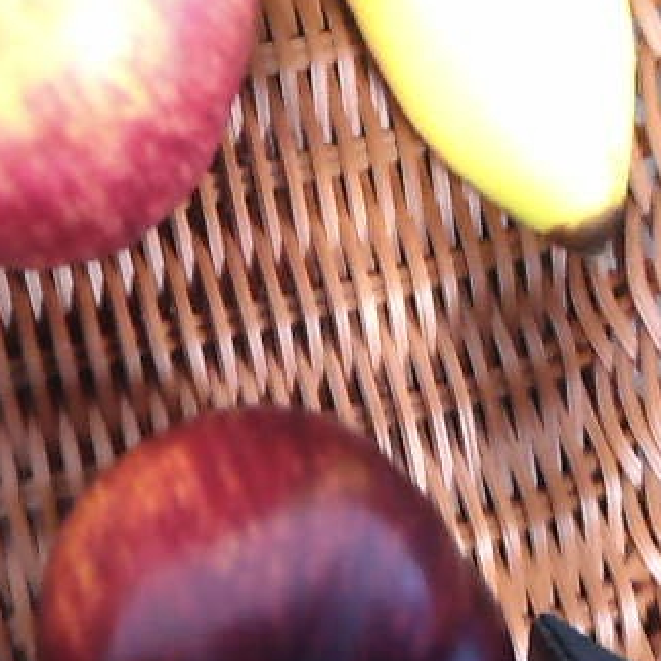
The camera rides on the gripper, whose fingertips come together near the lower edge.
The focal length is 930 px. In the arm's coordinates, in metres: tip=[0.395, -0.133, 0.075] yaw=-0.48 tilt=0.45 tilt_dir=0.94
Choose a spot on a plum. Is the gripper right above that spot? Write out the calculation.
Plum: pixel (269, 645)
Where the gripper would land: (262, 646)
Error right in the picture ≈ 0.000 m
Error up in the picture ≈ 0.003 m
Picture right, in the arm's axes = (cos(yaw), sin(yaw)) = (cos(-0.48), sin(-0.48)) = (0.887, -0.462)
Picture up, in the arm's axes = (-sin(yaw), cos(yaw)) = (0.462, 0.887)
Move = error right × picture right + error up × picture up = 0.000 × (0.887, -0.462) + 0.003 × (0.462, 0.887) = (0.001, 0.003) m
Goal = tip + move = (0.395, -0.133) + (0.001, 0.003) = (0.396, -0.130) m
Length of the move = √(0.001² + 0.003²) = 0.003 m
Lined up (within 0.02 m)? 0.003 < 0.02, so yes
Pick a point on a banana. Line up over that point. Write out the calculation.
Banana: pixel (486, 54)
Where the gripper would land: (262, 646)
Error right in the picture ≈ 0.032 m
Error up in the picture ≈ 0.081 m
Picture right, in the arm's axes = (cos(yaw), sin(yaw)) = (cos(-0.48), sin(-0.48)) = (0.887, -0.462)
Picture up, in the arm's axes = (-sin(yaw), cos(yaw)) = (0.462, 0.887)
Move = error right × picture right + error up × picture up = 0.032 × (0.887, -0.462) + 0.081 × (0.462, 0.887) = (0.066, 0.057) m
Goal = tip + move = (0.395, -0.133) + (0.066, 0.057) = (0.461, -0.076) m
Length of the move = √(0.066² + 0.057²) = 0.087 m
Lined up to begin with (within 0.02 m)? 0.087 ≥ 0.02, so no
